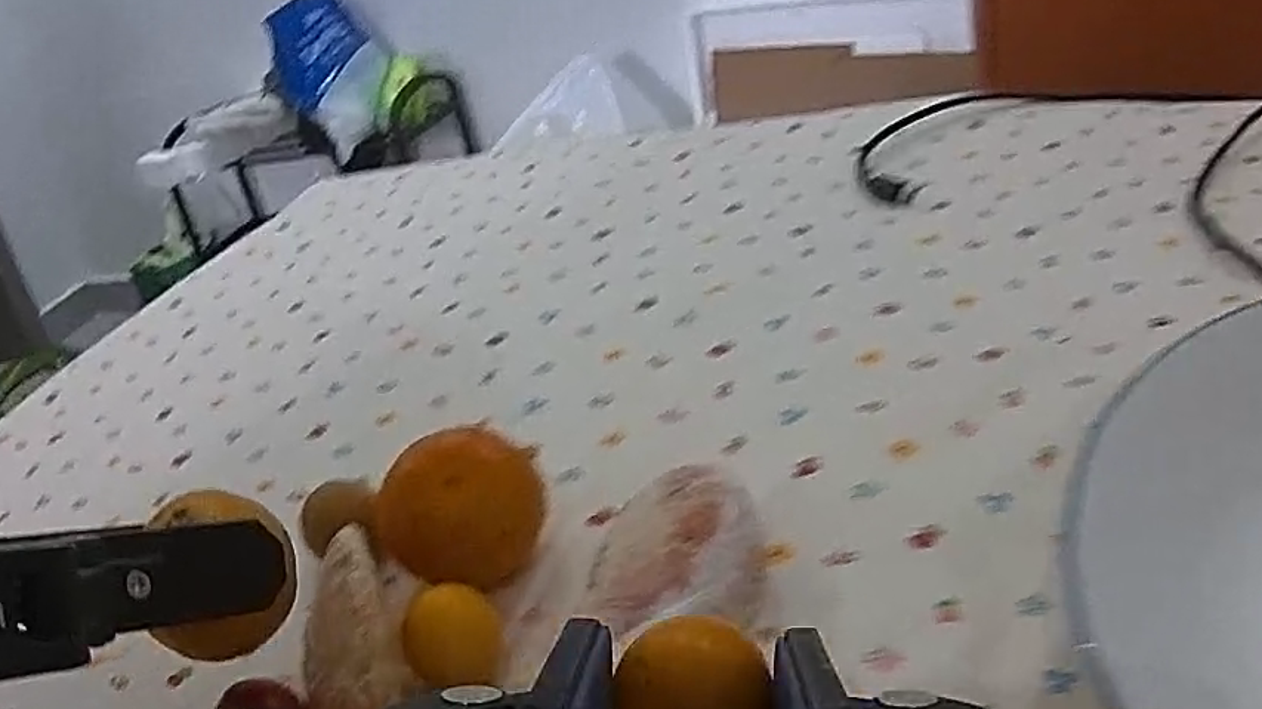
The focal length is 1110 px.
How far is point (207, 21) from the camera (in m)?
2.06
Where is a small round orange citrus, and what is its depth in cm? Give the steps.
Location: (450, 632)
Edges: (403, 636), (503, 636)
Span in the image = 503 - 403 = 100 px
Physical span ≈ 2.3 cm
Depth = focal length · physical span / span in the image = 1110 · 2.3 / 100 = 25.5 cm
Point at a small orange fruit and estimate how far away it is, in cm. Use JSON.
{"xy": [688, 691], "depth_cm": 12.4}
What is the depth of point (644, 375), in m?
0.36
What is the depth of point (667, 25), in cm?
180.1
